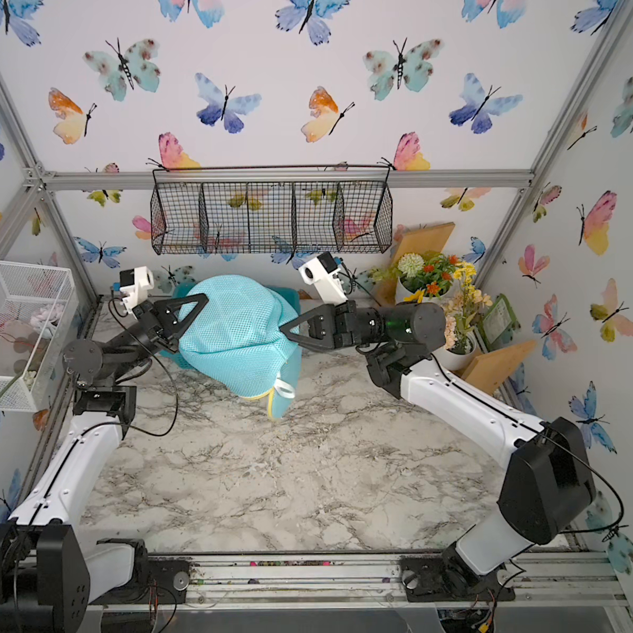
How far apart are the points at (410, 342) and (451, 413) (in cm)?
10.9
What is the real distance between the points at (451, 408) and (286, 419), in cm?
49.7
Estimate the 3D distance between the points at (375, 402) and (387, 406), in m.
0.032
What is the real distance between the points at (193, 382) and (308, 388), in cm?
30.0
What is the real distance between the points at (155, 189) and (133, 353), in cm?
50.8
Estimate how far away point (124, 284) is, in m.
0.632
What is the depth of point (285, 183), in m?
0.949
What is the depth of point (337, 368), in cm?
107.4
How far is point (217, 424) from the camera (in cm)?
96.9
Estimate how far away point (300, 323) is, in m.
0.578
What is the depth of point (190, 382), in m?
1.043
